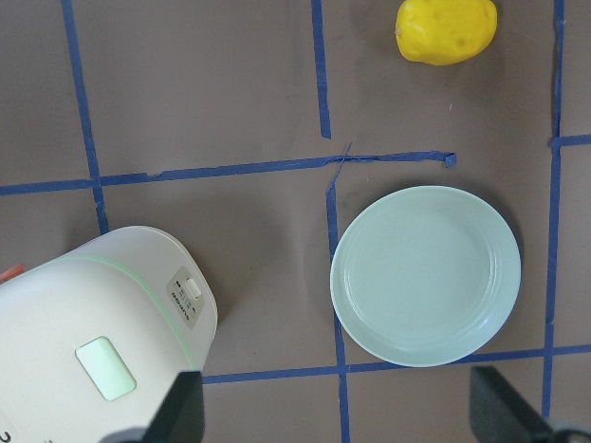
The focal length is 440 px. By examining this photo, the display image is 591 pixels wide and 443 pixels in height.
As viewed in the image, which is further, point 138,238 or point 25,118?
point 25,118

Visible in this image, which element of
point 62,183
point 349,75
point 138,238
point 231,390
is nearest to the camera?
point 138,238

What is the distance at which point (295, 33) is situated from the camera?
1.395ft

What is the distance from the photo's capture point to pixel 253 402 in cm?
51.3

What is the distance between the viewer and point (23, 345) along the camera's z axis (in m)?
0.302

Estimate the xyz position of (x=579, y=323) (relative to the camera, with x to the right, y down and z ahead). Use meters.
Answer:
(0.319, 0.114, 0.486)

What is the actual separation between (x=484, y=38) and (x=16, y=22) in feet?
1.452

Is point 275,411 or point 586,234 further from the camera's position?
point 275,411

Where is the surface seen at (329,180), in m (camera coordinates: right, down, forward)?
(0.036, -0.043, 0.456)

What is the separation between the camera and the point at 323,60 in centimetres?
43.0

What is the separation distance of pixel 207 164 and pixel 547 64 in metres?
0.356

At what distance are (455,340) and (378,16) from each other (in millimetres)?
346

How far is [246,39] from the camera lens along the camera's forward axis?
42.7cm

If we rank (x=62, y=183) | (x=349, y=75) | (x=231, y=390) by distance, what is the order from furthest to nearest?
(x=231, y=390) > (x=62, y=183) > (x=349, y=75)

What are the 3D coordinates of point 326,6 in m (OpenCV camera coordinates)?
(0.030, -0.208, 0.419)

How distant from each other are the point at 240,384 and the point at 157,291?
22.1 centimetres

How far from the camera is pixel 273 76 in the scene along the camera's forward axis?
0.434 m

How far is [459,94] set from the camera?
435mm

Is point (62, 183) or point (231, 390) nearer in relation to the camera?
point (62, 183)

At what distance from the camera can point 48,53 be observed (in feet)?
1.423

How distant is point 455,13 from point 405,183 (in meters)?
0.164

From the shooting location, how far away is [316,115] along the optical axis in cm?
44.2

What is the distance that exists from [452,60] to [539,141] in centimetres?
13.4
